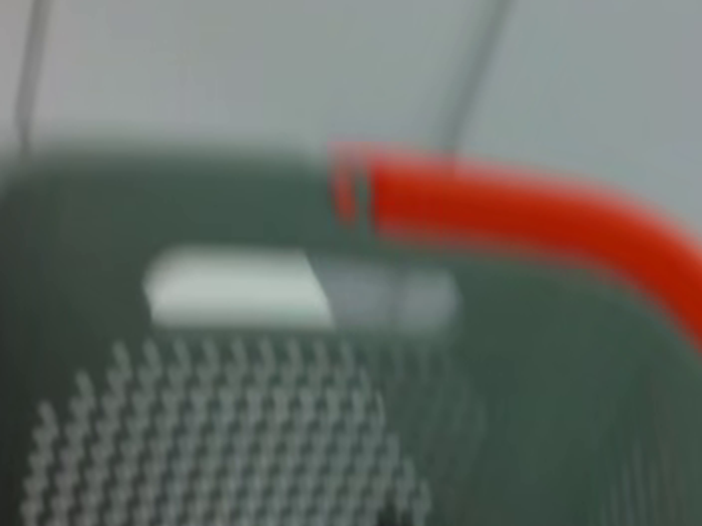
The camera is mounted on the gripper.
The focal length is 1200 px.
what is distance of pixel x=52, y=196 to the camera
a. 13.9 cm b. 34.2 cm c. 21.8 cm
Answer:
b.
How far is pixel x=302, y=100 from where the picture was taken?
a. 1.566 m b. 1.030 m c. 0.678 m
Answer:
c.
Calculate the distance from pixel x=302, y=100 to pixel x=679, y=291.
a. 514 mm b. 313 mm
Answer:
b.
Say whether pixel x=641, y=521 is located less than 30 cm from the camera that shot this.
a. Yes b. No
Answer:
b.
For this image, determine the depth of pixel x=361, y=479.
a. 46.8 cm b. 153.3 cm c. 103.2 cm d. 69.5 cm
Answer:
a.
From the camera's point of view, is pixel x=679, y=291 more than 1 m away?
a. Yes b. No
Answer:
b.
